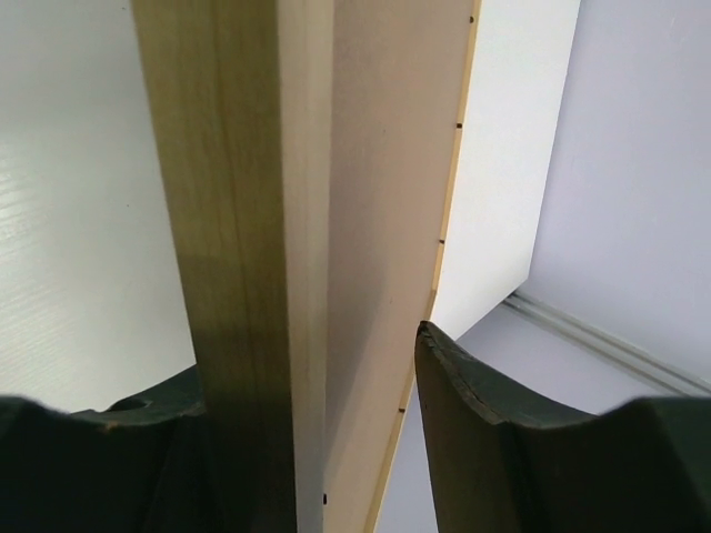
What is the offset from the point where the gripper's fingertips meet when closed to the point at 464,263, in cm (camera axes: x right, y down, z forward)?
(14.5, -2.1, 42.5)

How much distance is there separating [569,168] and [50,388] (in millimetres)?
643

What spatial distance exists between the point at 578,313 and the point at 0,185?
2.462ft

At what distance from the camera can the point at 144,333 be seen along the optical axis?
0.296 metres

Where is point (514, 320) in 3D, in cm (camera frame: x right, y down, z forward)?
(27.0, 9.3, 74.3)

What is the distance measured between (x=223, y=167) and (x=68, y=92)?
0.216m

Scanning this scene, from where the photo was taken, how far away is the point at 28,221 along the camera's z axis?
22.2 cm

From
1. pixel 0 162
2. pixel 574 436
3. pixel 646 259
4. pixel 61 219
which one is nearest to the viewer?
pixel 574 436

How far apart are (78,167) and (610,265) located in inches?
26.08

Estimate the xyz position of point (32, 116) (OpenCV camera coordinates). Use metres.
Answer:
(-0.155, -0.072, 0.206)

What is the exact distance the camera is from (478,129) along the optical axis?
0.463m

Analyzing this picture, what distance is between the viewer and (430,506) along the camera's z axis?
64mm

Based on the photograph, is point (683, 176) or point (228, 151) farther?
point (683, 176)

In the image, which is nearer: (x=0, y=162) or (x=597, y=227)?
(x=0, y=162)

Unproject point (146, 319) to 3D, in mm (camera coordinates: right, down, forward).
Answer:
(-142, 36, 292)

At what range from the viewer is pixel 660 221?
0.556 m

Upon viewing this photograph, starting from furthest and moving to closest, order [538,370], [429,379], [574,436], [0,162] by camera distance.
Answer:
[538,370] → [0,162] → [429,379] → [574,436]

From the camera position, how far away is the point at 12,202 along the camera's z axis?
215 millimetres

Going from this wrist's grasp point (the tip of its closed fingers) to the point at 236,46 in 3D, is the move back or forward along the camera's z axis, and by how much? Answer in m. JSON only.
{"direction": "back", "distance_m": 0.105}

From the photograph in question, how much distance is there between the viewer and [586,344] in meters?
0.686

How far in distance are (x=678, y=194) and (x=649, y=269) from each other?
0.374 feet

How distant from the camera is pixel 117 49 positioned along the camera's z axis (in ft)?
0.710

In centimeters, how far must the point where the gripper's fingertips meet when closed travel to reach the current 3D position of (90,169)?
17.7

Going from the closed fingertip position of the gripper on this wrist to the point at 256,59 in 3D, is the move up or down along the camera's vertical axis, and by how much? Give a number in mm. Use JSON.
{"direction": "up", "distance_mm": 40}

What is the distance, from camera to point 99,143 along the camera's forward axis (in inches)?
9.02

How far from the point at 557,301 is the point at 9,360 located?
73.1 cm

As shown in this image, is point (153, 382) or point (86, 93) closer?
point (86, 93)
